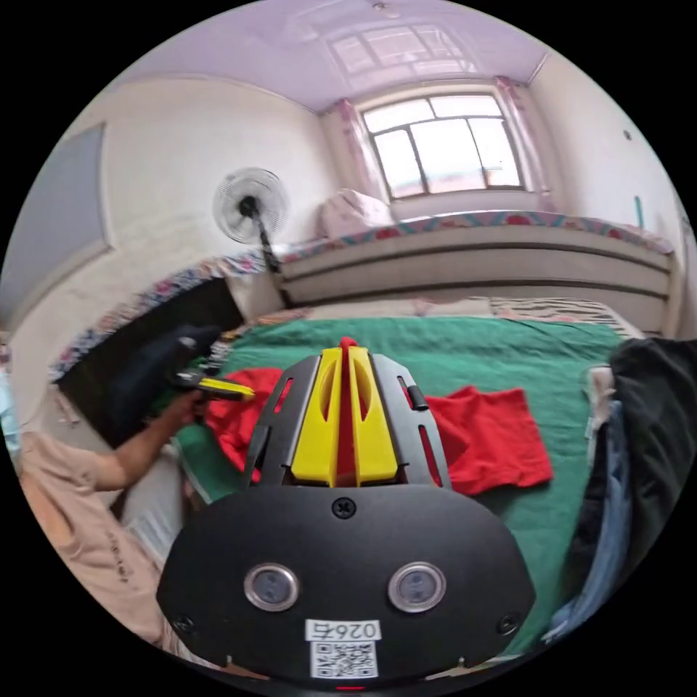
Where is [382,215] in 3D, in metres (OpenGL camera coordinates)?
(0.494, 2.149, -2.732)

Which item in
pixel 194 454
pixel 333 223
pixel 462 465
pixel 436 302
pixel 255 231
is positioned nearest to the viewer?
pixel 462 465

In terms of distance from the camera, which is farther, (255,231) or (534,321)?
(255,231)

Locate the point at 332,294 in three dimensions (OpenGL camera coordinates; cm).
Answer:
(-16.0, 53.6, -177.0)

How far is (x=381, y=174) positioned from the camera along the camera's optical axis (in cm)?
276.9

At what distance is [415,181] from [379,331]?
3.58m

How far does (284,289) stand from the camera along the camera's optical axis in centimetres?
169.1

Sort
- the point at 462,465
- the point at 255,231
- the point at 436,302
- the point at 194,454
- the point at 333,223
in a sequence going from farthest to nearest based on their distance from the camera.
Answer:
the point at 333,223, the point at 255,231, the point at 436,302, the point at 194,454, the point at 462,465

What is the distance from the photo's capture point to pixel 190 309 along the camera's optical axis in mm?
1252

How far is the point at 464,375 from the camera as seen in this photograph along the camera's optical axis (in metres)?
0.47

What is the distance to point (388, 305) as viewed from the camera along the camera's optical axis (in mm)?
1027

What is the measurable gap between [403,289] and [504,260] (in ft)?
2.56

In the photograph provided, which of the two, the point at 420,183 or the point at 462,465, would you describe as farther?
the point at 420,183

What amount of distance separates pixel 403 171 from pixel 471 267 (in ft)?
9.58

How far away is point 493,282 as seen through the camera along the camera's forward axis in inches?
47.12

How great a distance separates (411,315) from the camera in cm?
84.7

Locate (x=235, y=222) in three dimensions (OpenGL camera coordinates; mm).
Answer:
(-822, 942, -1157)

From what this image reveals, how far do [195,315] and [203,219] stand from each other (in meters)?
0.90

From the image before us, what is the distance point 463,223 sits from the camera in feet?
3.50

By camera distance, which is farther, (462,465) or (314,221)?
(314,221)

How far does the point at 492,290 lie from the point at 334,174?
3278mm

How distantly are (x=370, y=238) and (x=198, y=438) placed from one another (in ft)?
5.09

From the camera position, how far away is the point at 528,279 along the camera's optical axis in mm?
1064
